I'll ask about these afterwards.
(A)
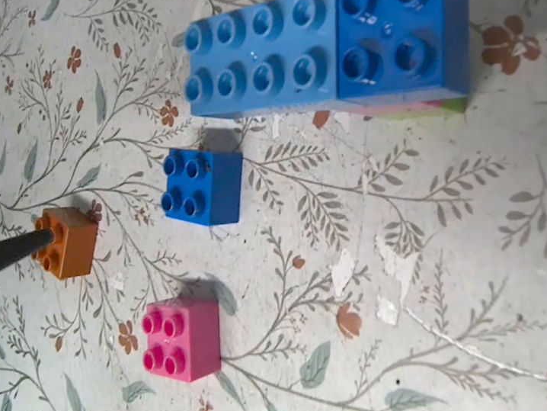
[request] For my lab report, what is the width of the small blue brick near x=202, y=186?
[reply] 1.4 inches
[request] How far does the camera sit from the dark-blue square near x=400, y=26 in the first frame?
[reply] 5.3 inches
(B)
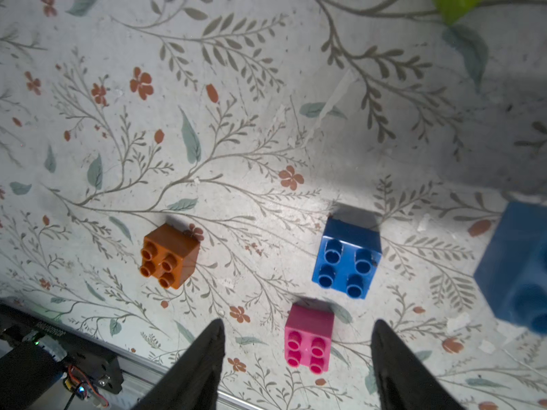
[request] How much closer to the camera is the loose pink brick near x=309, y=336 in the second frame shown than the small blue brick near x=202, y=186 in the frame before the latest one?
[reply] 3.3 inches
